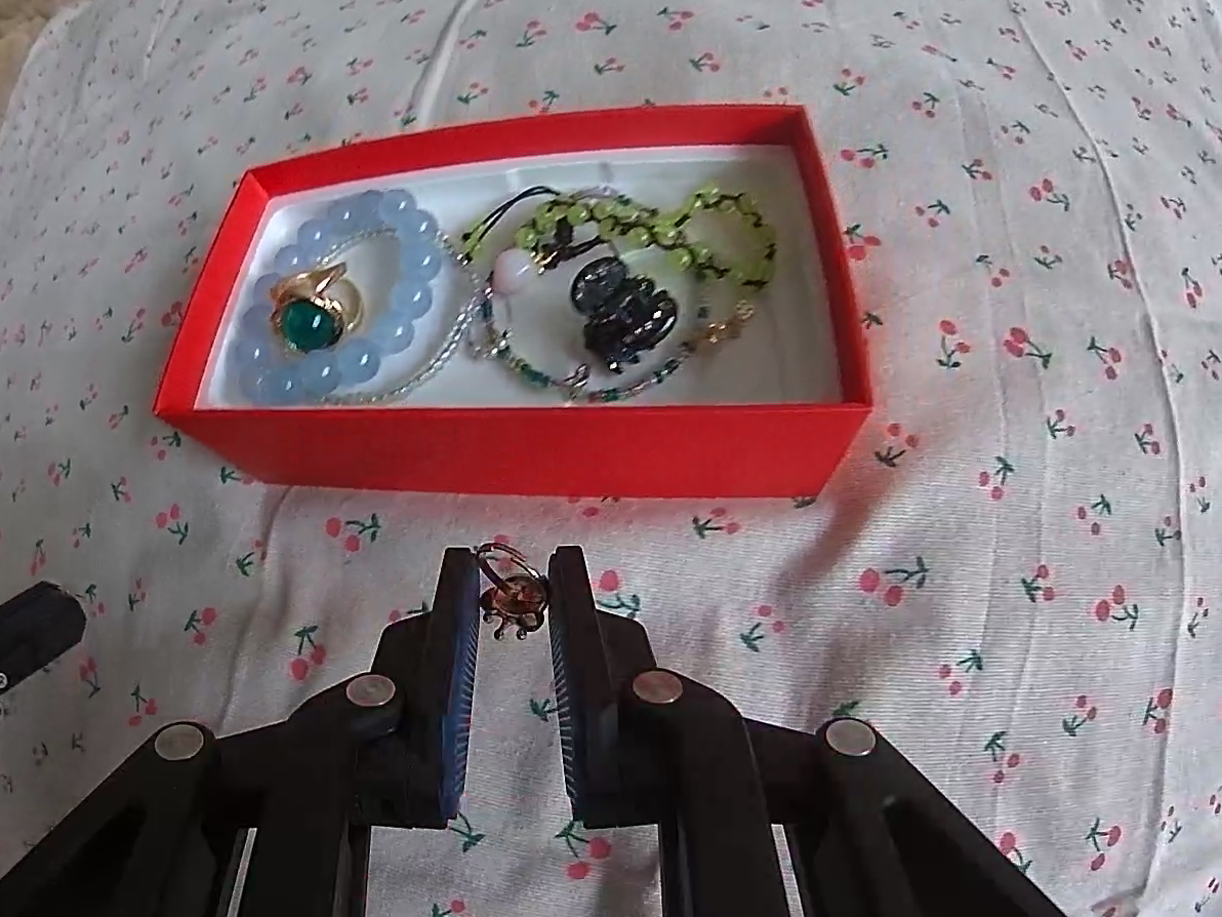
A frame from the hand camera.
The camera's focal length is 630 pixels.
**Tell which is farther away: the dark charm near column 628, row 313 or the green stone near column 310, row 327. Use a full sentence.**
Between the dark charm near column 628, row 313 and the green stone near column 310, row 327, the object deeper in the scene is the green stone.

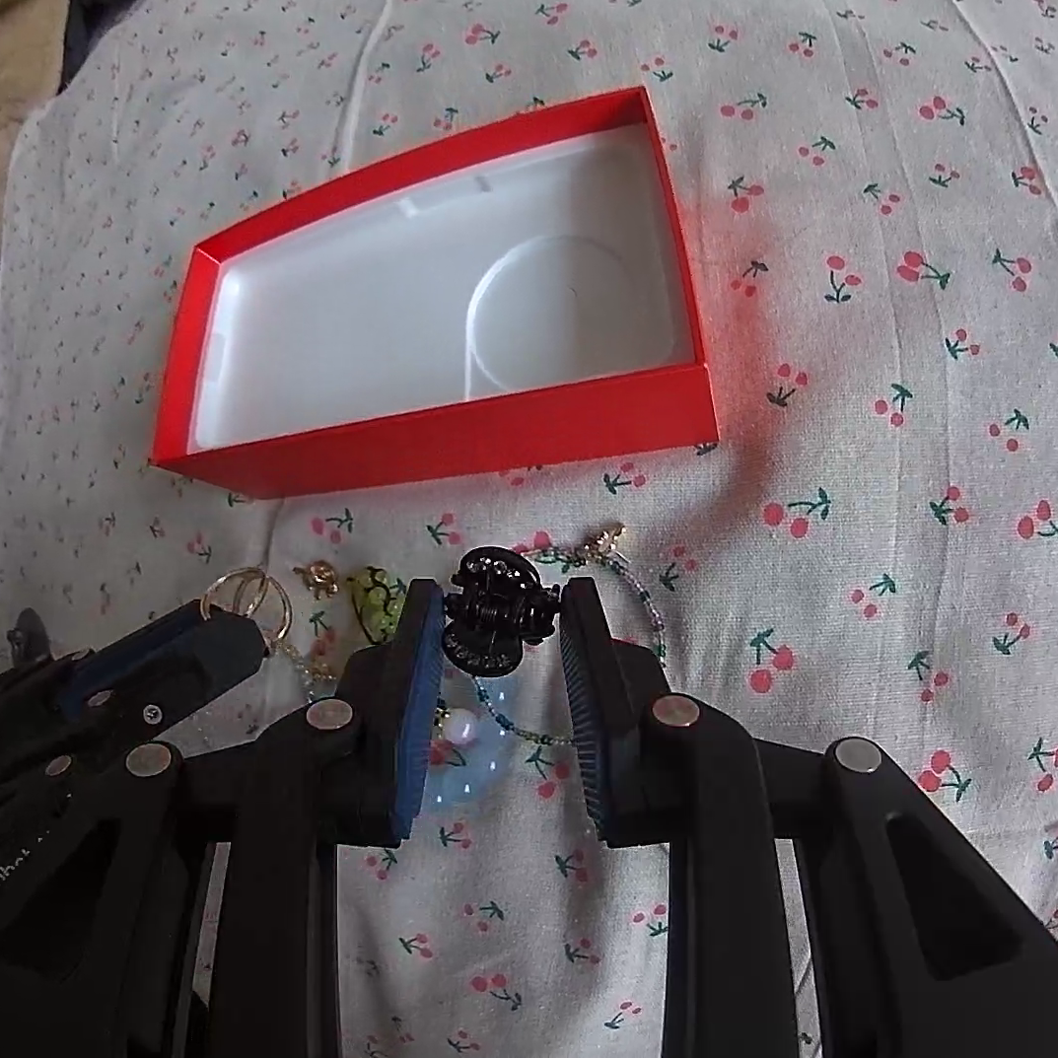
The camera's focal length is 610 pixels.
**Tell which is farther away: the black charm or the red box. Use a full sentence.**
Between the black charm and the red box, the object deeper in the scene is the red box.

